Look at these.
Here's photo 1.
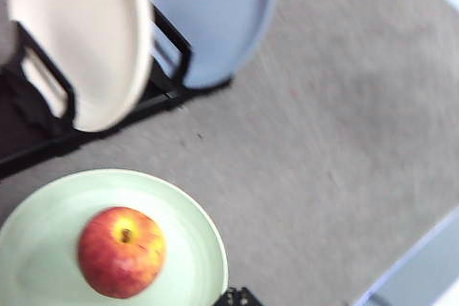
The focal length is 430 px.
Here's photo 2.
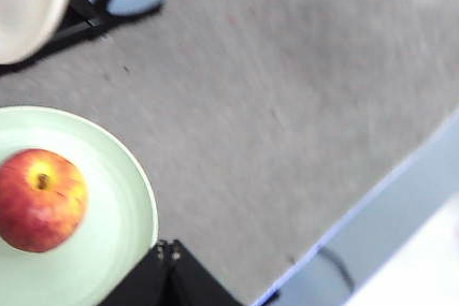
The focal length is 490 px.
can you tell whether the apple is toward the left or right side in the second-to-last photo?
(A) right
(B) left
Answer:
(B) left
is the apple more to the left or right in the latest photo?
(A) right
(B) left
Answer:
(B) left
